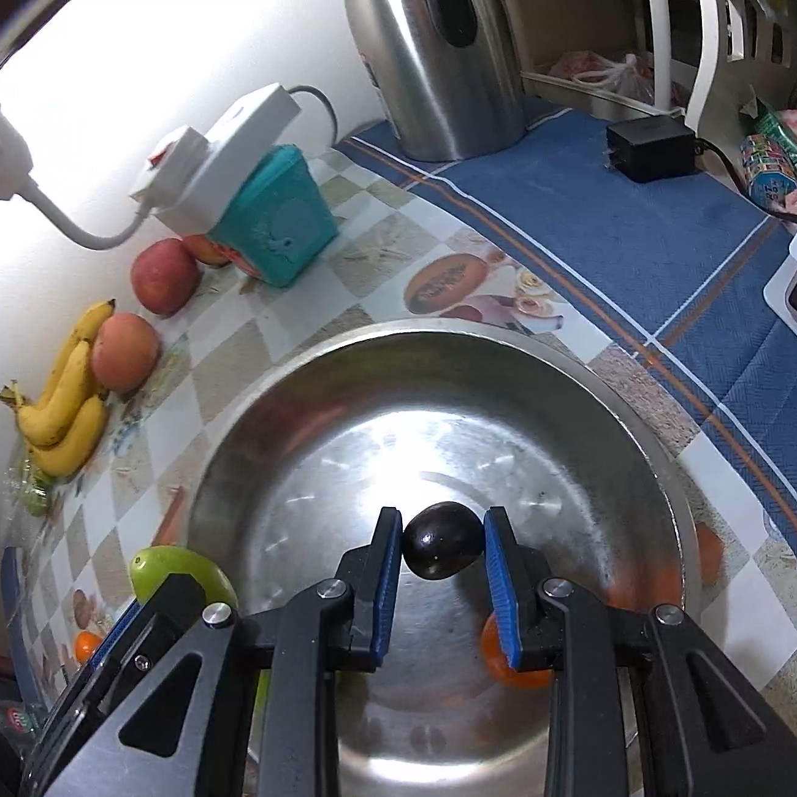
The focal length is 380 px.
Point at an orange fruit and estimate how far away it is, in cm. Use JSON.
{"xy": [516, 678], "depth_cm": 10.8}
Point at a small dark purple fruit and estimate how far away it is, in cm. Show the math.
Pixel: (442, 539)
Opposite edges: (422, 510), (462, 570)
Size in pixels = sqrt((462 - 422)**2 + (570 - 510)**2) = 72 px
True size ~ 2.4 cm
Distance from the camera = focal length * true size / size in pixels = 380 * 2.4 / 72 = 12.7 cm
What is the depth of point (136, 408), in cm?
25.6
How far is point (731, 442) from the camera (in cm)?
13.7
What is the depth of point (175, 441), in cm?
22.4
